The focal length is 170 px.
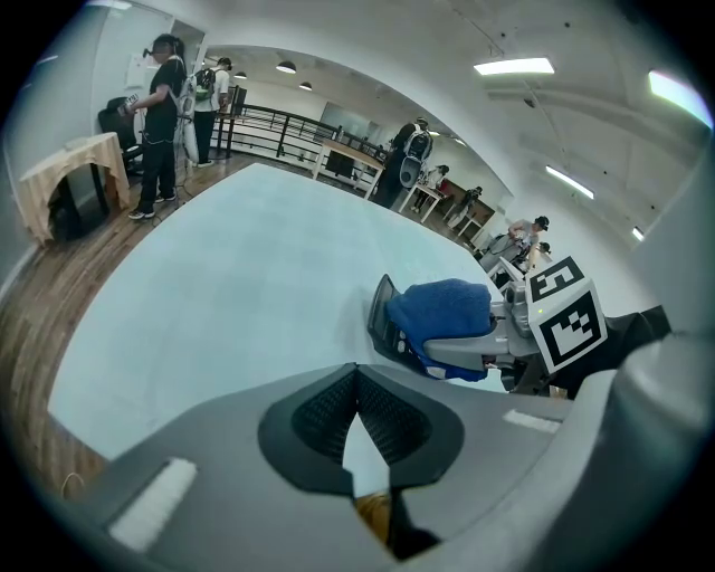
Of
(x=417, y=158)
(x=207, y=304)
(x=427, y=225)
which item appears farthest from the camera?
(x=427, y=225)

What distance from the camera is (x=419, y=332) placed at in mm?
198

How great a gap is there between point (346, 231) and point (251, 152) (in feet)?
12.447

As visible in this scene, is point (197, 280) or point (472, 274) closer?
point (197, 280)

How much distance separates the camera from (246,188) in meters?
0.350

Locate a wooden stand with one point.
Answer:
(69, 184)

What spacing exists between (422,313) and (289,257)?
21.8cm

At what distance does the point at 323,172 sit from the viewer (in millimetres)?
3079

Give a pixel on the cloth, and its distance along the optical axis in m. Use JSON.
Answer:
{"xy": [446, 311], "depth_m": 0.182}

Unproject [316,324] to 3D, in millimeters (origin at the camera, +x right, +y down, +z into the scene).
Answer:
(-49, 54, 210)

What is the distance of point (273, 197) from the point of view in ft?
1.216

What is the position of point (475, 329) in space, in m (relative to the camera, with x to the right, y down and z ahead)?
(0.133, 0.052, 0.161)

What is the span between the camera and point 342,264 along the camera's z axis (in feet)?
1.028

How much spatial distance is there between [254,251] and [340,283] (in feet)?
0.482

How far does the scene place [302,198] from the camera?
1.414 feet

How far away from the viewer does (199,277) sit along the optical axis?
0.170 m

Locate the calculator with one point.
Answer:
[382, 317]

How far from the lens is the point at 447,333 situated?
178 mm

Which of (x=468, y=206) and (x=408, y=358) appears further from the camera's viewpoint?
(x=468, y=206)

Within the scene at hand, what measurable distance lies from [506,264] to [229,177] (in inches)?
103.77
